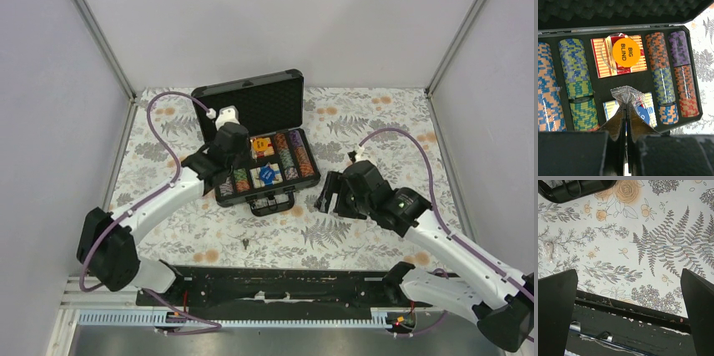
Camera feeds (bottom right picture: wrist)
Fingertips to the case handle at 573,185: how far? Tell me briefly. Roughly 0.208 meters.
